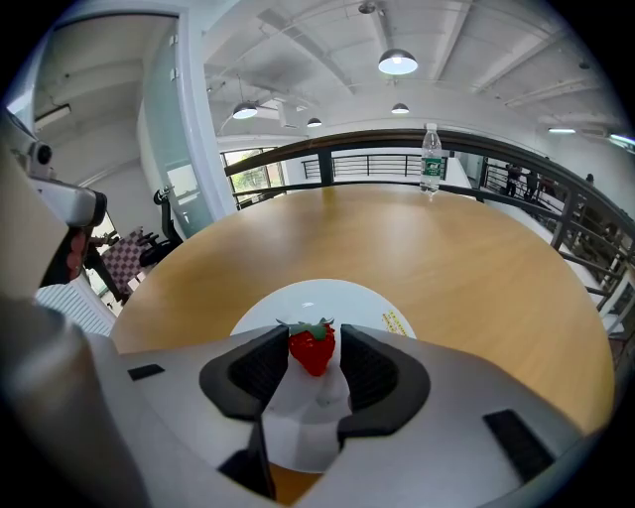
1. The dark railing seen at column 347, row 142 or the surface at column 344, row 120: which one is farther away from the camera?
the surface at column 344, row 120
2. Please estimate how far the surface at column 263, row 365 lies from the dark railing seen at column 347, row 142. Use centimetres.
77.5 cm
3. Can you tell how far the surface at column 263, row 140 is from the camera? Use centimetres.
479.8 cm
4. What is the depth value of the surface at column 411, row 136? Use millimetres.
449 mm
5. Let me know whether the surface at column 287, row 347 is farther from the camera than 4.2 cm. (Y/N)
Y
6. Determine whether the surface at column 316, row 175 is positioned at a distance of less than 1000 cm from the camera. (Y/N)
Y
